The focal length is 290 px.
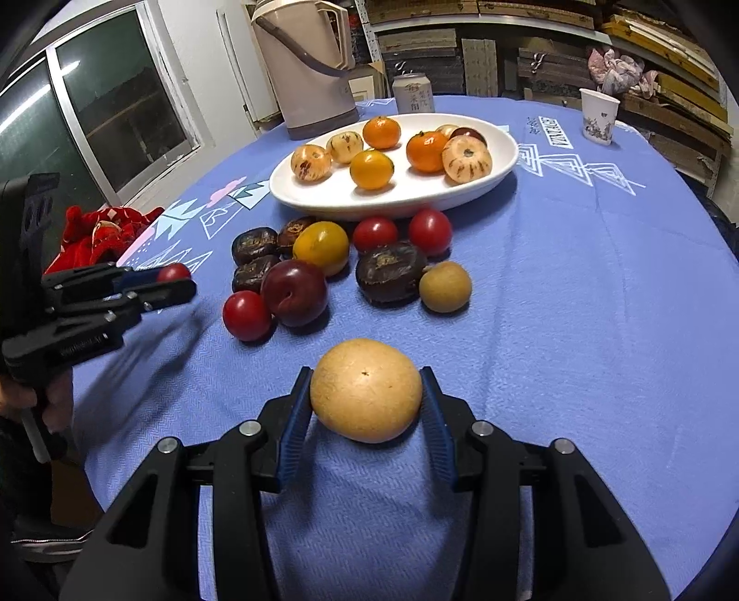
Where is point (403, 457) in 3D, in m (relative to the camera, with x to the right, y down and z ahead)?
(0.017, 0.067, 0.111)

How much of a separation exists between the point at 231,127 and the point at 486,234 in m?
1.596

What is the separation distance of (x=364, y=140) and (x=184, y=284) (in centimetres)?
27.2

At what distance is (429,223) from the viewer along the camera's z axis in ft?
0.568

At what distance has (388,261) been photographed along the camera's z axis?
0.166m

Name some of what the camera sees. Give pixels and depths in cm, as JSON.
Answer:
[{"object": "plate", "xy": [462, 197], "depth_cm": 18.4}, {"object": "small tan fruit", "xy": [445, 287], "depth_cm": 14.5}, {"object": "desk", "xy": [578, 324], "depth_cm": 12.9}]

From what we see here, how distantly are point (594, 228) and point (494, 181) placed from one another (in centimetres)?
9.8

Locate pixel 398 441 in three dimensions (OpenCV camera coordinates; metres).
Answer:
(0.015, 0.062, 0.117)

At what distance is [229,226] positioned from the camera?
0.299 m

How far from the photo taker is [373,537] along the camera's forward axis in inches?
3.51

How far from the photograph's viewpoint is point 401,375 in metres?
0.102

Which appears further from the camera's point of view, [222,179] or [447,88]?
[447,88]

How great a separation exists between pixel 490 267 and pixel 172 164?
5.134 ft

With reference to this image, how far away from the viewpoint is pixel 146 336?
0.209 meters

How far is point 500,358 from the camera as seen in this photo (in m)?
0.131

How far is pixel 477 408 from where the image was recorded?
0.386 feet

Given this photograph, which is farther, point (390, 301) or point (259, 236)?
point (259, 236)
